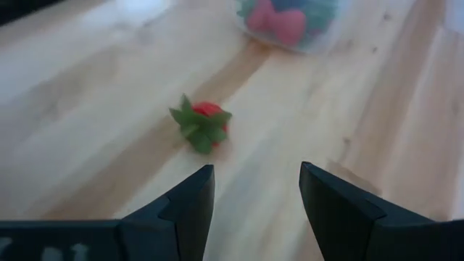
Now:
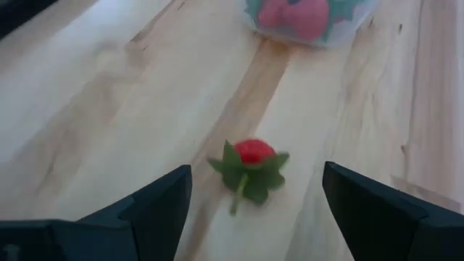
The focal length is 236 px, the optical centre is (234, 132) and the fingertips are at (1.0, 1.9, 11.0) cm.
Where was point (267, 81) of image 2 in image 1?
[244, 72]
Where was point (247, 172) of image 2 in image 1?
[198, 123]
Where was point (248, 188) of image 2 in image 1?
[194, 135]
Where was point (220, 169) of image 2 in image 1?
[178, 118]
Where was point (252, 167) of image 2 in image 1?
[200, 118]
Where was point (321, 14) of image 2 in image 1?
[299, 24]
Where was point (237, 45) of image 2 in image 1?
[227, 41]
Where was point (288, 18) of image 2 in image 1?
[272, 24]
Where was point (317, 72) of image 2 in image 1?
[290, 71]
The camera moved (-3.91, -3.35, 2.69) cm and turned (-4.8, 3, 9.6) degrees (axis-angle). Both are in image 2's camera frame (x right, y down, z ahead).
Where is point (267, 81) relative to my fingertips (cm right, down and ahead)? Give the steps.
Match in image 1: (244, 72)
Lens distortion: small
With the camera's turn undone = (244, 72) rotated by (4.8, -3, -9.6) degrees = (220, 51)
Disparity in x = 220 - 267 = -47 px
Pixels from centre = 220 - 234 = -14 px
Depth = (focal length * move right - pixels from centre * move ahead) / disparity = (236 * (-3.91) - (-14) * 2.69) / (-47) = (-922.76 - (-37.66)) / (-47) = -885.1 / (-47) = 18.8 cm
Right of the camera = (x - centre x) * depth / focal length = (267 - 234) * 18.8 / 236 = 2.6 cm
Down from the camera = (y - centre y) * depth / focal length = (81 - 132) * 18.8 / 236 = -4.1 cm
From the fingertips = (right, down, depth) - fingertips = (2.6, -4.1, 18.8) - (1.0, 1.9, 11.0) = (1.6, -6.0, 7.8) cm
Would the fingertips close on that exact spot? no
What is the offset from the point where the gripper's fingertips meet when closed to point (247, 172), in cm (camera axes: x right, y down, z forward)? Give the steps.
Match in image 1: (198, 123)
Lens distortion: small
With the camera's turn undone = (198, 123) rotated by (4.8, -3, -9.6) degrees = (182, 110)
Disparity in x = 182 - 247 = -65 px
Pixels from centre = 182 - 234 = -52 px
Depth = (focal length * move right - pixels from centre * move ahead) / disparity = (236 * (-3.91) - (-52) * 2.69) / (-65) = (-922.76 - (-139.88)) / (-65) = -782.88 / (-65) = 12.0 cm
Right of the camera = (x - centre x) * depth / focal length = (247 - 234) * 12.0 / 236 = 0.7 cm
Down from the camera = (y - centre y) * depth / focal length = (172 - 132) * 12.0 / 236 = 2.0 cm
From the fingertips = (right, down, depth) - fingertips = (0.7, 2.0, 12.0) - (1.0, 1.9, 11.0) = (-0.3, 0.1, 1.0) cm
Would the fingertips close on that exact spot? maybe
